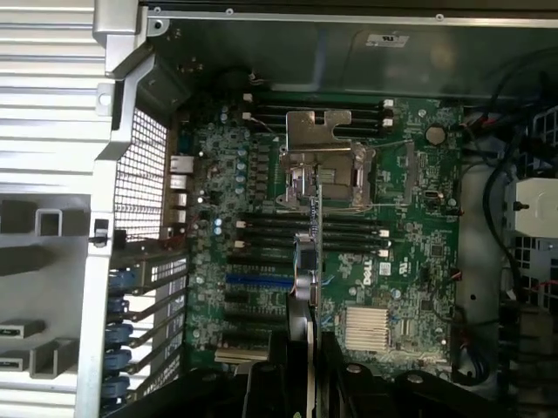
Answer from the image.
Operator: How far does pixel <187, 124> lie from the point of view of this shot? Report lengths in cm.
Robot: It's roughly 38.2 cm from the lens.
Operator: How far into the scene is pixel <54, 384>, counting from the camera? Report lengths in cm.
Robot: Roughly 39.7 cm.
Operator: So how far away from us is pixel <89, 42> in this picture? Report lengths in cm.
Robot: Pixel <89, 42> sits about 41.2 cm away.
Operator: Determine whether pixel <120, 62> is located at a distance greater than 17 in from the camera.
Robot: no
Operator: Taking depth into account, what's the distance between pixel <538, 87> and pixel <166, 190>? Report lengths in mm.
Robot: I'd say 368 mm.
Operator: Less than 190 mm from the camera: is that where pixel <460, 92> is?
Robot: no
